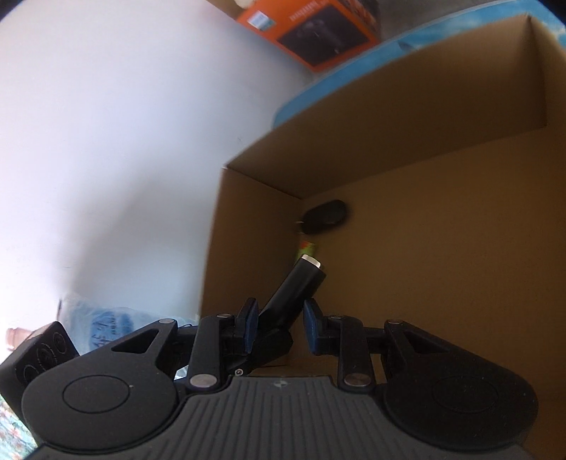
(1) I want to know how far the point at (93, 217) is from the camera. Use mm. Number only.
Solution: 625
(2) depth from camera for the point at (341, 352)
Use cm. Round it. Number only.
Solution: 7
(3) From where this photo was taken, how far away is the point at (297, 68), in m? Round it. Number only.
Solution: 1.16
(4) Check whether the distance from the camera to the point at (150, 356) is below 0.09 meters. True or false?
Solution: True
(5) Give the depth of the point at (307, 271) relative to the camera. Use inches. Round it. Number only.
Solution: 5
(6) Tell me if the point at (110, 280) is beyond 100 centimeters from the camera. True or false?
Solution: False
